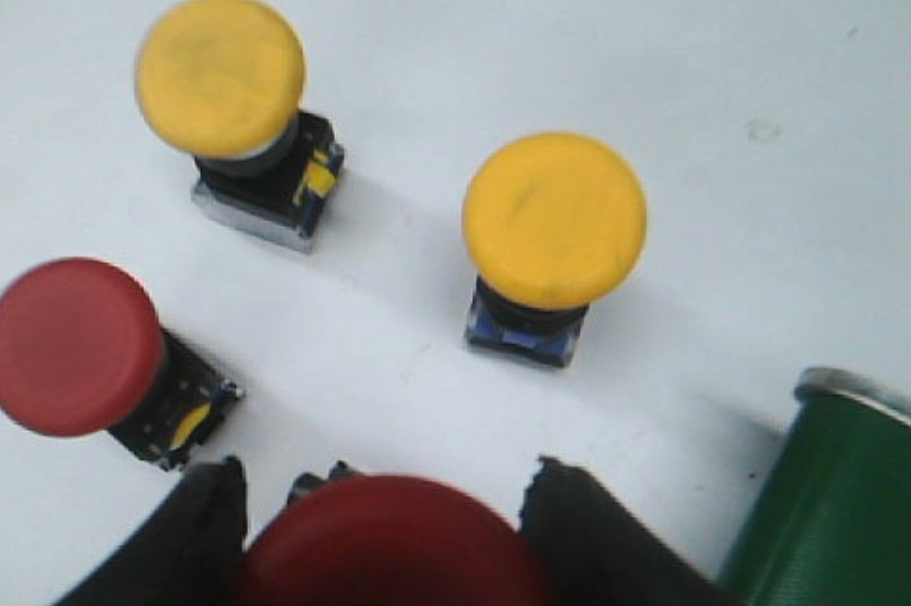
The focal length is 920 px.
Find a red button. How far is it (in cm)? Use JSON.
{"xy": [72, 338], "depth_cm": 19.5}
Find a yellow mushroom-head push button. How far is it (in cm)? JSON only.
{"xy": [220, 63], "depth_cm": 20.5}
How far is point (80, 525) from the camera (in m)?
0.262
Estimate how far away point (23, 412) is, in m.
0.193
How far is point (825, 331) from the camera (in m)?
0.257
